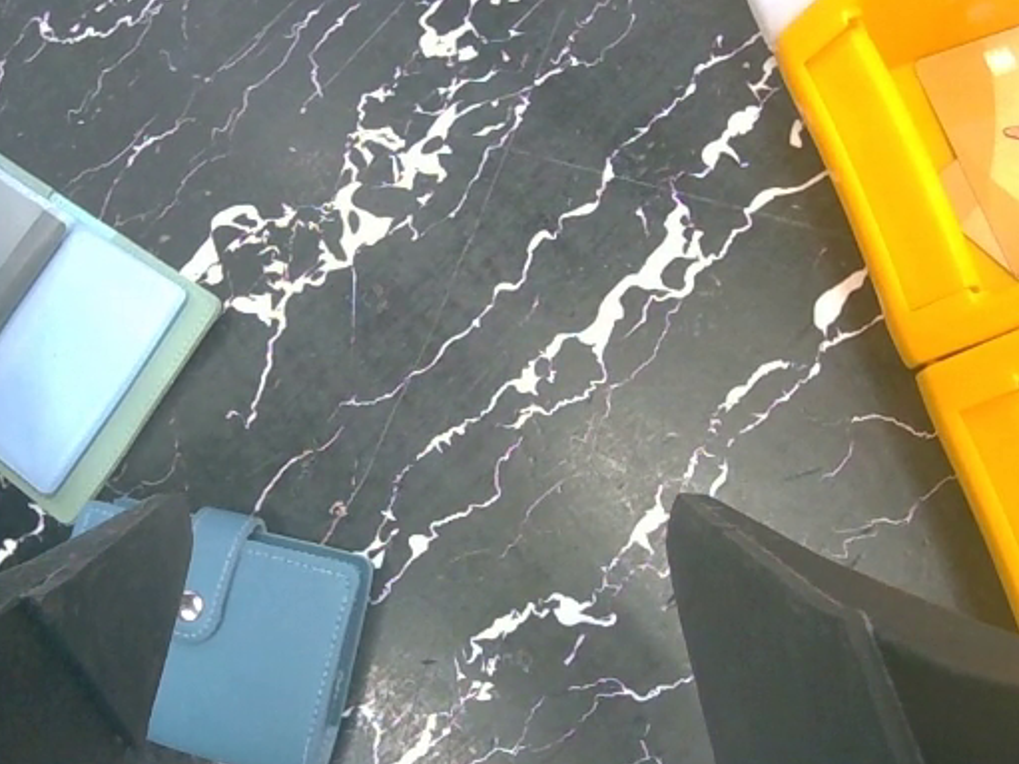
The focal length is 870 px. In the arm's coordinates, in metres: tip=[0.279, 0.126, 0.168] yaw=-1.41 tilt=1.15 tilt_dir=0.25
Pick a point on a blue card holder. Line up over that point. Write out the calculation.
Blue card holder: at (252, 695)
Spot straight below the gripper: (511, 572)
Gap right in the image: about -0.084 m
Gap up in the image: about -0.039 m
Image right, in the arm's axes = (cos(yaw), sin(yaw)) = (cos(-1.41), sin(-1.41)) = (0.160, -0.987)
Image up, in the arm's axes = (-sin(yaw), cos(yaw)) = (0.987, 0.160)
Move = gap right * image right + gap up * image up = -0.084 * (0.160, -0.987) + (-0.039) * (0.987, 0.160) = (-0.052, 0.077) m
New position = tip + move = (0.279, 0.126) + (-0.052, 0.077) = (0.227, 0.203) m
Length of the move = sqrt((-0.052)^2 + 0.077^2) = 0.093 m
Already lined up (within 0.02 m)? 0.093 >= 0.02, so no
